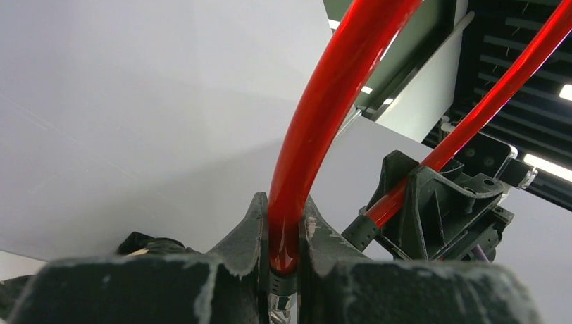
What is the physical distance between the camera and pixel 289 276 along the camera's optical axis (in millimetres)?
113

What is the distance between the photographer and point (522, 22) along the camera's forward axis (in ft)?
5.239

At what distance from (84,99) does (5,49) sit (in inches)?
5.08

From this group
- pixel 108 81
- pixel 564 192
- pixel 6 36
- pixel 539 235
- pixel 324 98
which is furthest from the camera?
pixel 564 192

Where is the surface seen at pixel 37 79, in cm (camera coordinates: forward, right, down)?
(51.9, -42.3, -14.1)

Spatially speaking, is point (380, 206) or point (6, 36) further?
point (6, 36)

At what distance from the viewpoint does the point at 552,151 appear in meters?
2.139

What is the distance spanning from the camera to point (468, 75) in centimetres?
210.0

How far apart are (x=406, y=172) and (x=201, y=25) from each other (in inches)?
24.47

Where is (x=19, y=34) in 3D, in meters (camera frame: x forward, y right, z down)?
(0.478, -0.418, -0.200)

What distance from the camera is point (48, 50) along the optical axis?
51.0 centimetres

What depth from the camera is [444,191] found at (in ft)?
0.681

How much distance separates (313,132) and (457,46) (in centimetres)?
223.2

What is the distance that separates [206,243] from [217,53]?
60.9 cm

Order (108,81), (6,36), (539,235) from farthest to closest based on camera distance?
(539,235)
(108,81)
(6,36)

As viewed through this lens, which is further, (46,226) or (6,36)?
(46,226)

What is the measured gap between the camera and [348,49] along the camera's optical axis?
0.070 meters

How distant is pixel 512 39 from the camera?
1719mm

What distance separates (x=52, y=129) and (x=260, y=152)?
556mm

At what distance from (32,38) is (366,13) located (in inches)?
24.58

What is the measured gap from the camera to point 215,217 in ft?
3.248

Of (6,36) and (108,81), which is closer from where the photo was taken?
(6,36)

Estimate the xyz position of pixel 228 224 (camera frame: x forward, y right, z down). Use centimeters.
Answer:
(104.6, -19.6, 21.3)
